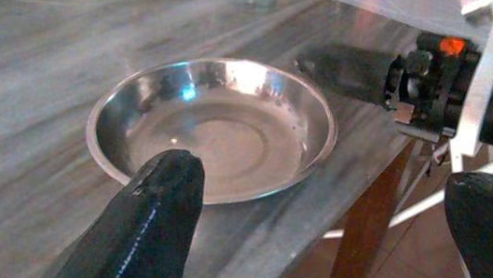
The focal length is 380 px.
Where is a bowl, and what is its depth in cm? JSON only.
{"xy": [213, 126], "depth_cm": 28.3}
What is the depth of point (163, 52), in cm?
36.1
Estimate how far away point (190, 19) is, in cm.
43.1
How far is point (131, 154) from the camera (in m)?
0.252
